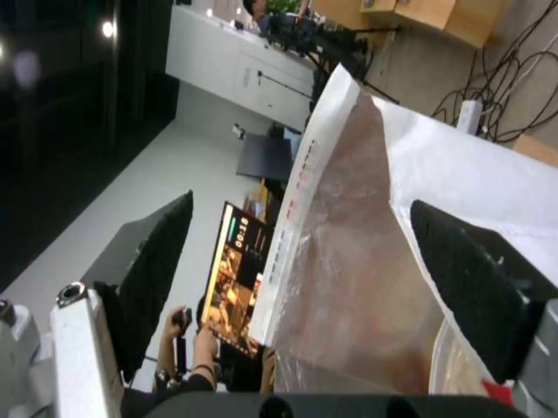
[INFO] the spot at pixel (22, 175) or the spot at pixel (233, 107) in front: the spot at pixel (22, 175)
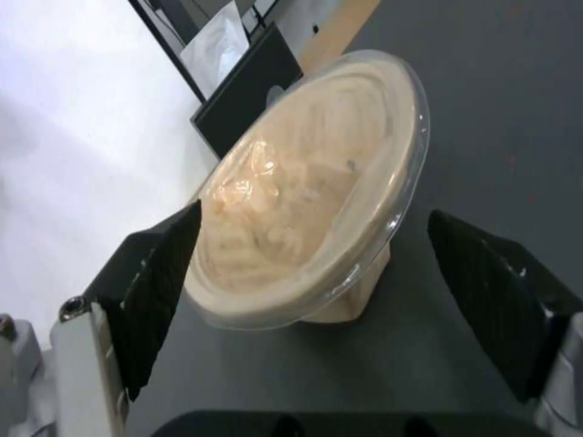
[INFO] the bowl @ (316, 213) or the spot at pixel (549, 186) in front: the spot at pixel (549, 186)
